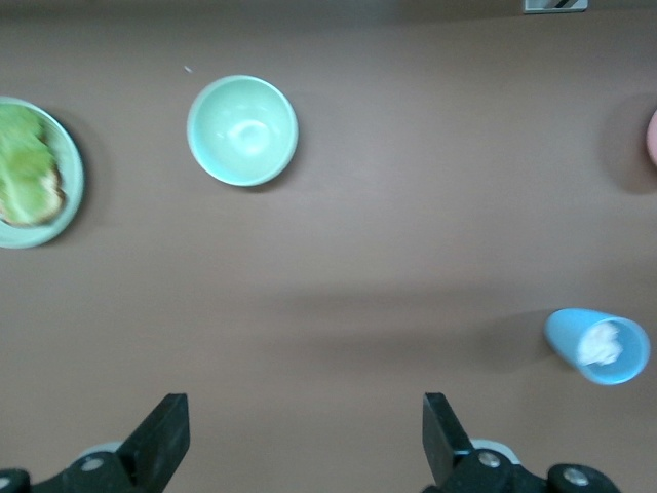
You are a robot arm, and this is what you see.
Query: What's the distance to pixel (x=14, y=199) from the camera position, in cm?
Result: 52.0 cm
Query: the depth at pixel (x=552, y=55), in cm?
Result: 52.7 cm
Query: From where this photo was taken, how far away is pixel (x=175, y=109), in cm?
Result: 54.9 cm
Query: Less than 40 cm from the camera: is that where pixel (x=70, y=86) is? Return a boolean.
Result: False
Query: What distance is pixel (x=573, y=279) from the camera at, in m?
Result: 0.551 m
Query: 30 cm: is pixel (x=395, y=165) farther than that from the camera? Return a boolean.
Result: True
